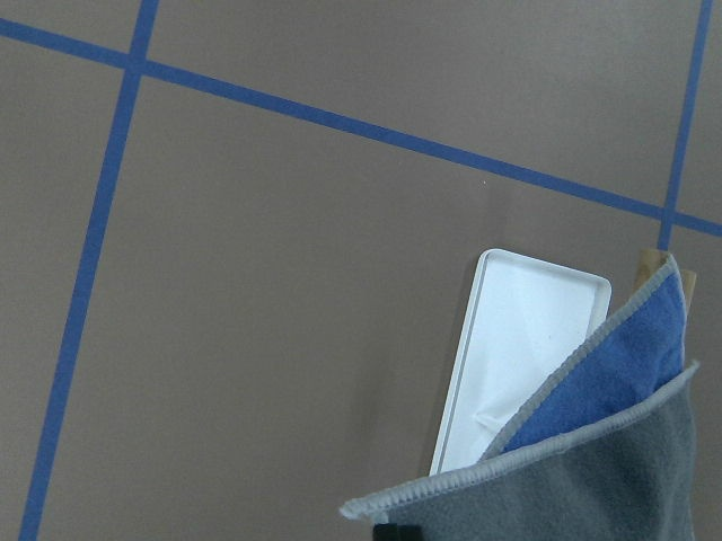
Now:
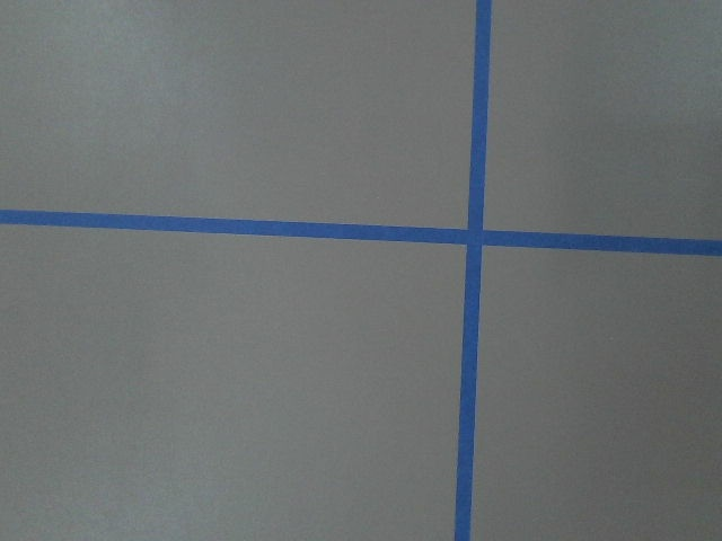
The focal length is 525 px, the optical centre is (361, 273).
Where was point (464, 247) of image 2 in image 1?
[121, 71]
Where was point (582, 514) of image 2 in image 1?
[195, 355]
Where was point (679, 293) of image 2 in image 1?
[325, 163]
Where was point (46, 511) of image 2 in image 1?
out of view
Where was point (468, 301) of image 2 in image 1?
[116, 127]
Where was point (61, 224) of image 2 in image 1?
out of view
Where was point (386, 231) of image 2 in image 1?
[37, 34]
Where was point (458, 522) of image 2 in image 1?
[63, 350]
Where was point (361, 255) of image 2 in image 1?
[3, 53]
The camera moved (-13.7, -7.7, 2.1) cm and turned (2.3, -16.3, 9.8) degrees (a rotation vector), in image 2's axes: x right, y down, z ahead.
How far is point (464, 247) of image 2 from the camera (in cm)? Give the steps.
Match in image 1: (121, 71)
Lens distortion: small
With the camera's turn undone = (121, 71) rotated by (-2.3, 16.3, -9.8) degrees = (261, 139)
Disparity in x = 261 − 464 = -203 px
Pixels from centre = 261 − 361 = -100 px
Depth = (focal length × move right − pixels from centre × move ahead) ÷ disparity = (525 × (-13.7) − (-100) × 2.1) ÷ (-203) = (-7192.5 − (-210)) ÷ (-203) = -6982.5 ÷ (-203) = 34.4 cm
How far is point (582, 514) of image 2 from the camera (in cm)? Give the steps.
Match in image 1: (195, 355)
Lens distortion: small
With the camera's turn undone = (195, 355) rotated by (-2.3, 16.3, -9.8) degrees = (366, 386)
Disparity in x = 366 − 582 = -216 px
Pixels from centre = 366 − 361 = 5 px
Depth = (focal length × move right − pixels from centre × move ahead) ÷ disparity = (525 × (-13.7) − 5 × 2.1) ÷ (-216) = (-7192.5 − 10.5) ÷ (-216) = -7203 ÷ (-216) = 33.3 cm
